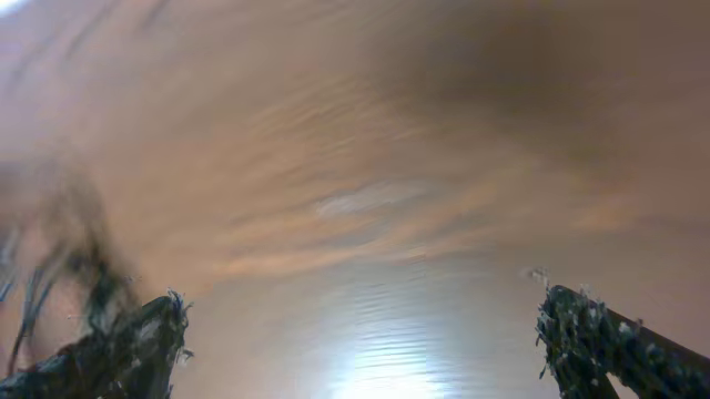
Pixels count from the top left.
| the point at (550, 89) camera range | 22 centimetres |
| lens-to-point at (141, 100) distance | 32 centimetres |
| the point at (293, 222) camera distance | 27 centimetres |
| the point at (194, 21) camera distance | 31 centimetres |
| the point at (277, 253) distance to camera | 27 centimetres |
